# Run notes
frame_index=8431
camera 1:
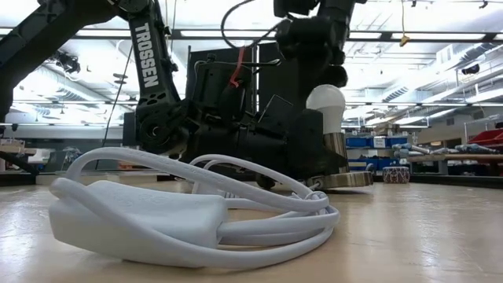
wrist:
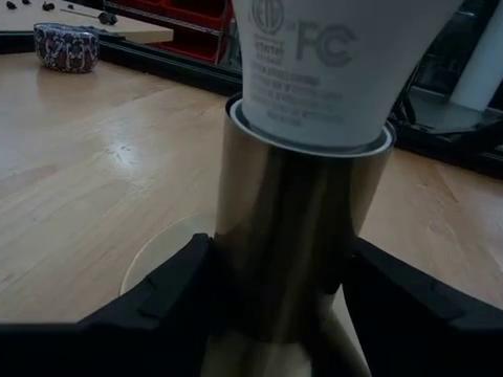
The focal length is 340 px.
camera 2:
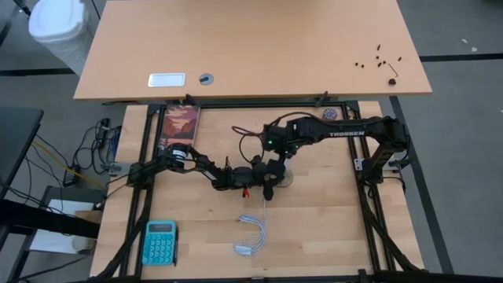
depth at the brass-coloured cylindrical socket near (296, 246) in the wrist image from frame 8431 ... 3.1in
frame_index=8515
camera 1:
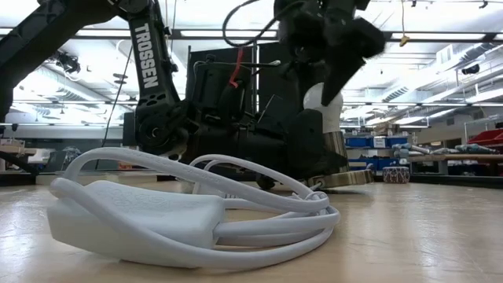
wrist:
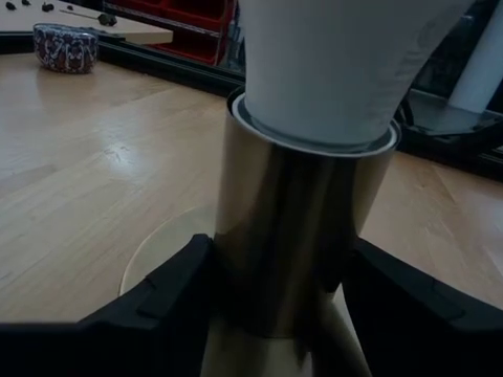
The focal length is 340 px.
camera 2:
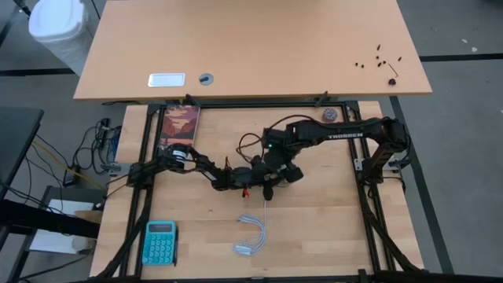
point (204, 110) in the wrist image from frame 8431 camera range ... 13.6in
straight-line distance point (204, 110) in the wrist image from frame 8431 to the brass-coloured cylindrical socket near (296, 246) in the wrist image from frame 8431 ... 11.3in
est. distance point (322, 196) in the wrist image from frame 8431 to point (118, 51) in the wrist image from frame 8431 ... 17.1in
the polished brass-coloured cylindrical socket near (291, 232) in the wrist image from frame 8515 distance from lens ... 3.1in
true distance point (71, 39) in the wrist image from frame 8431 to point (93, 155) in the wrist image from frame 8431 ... 7.5in
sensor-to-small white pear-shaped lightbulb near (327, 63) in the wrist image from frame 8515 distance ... 2.3in
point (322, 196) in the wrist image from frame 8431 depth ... 2.9in
